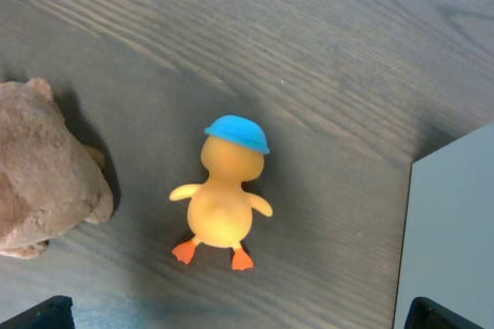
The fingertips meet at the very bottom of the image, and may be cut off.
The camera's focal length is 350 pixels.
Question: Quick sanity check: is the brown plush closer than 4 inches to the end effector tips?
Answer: no

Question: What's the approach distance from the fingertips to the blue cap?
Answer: ~7.4 inches

